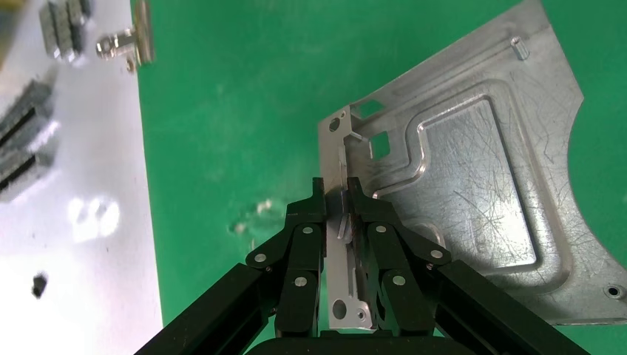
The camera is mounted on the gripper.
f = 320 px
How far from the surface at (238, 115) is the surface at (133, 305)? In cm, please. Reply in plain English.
About 31 cm, straight-line.
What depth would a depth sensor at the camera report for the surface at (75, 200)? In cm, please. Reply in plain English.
I'd say 48 cm.
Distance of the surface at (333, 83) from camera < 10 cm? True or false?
false
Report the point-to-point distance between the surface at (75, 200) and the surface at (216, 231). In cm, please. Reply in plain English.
Somewhere around 37 cm.
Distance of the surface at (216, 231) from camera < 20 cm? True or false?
false
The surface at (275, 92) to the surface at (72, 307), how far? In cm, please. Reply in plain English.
Looks like 44 cm.
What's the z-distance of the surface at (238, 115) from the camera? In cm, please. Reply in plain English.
Its depth is about 26 cm.
